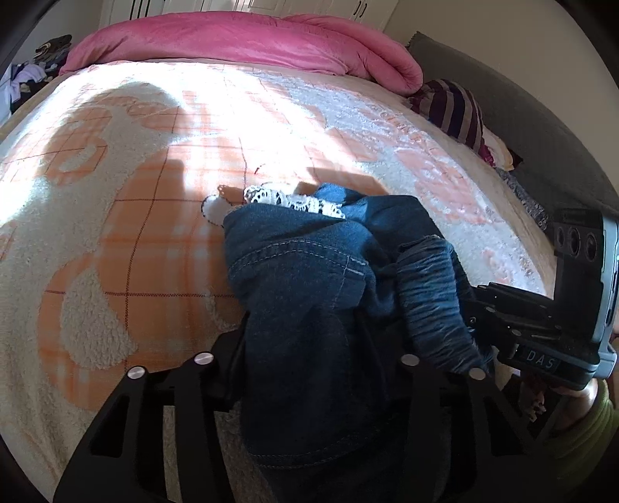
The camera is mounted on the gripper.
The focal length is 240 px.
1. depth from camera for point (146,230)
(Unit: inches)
5.3 in
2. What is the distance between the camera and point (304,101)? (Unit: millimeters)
363 mm
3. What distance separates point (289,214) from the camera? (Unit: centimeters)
13.1 cm
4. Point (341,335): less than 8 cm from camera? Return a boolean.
false
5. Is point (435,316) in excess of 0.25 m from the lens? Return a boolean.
false
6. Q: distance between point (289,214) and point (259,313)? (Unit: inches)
2.3 in
